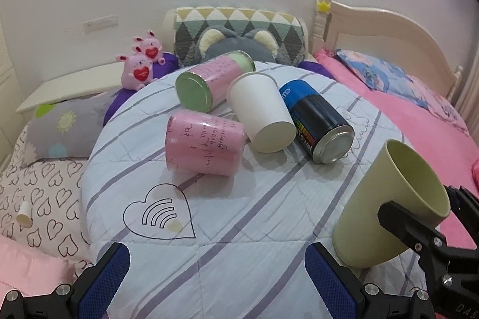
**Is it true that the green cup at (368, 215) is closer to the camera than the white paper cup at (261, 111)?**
yes

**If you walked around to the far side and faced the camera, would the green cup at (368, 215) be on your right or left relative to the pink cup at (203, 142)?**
left

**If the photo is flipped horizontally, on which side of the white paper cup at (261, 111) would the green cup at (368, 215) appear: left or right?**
left

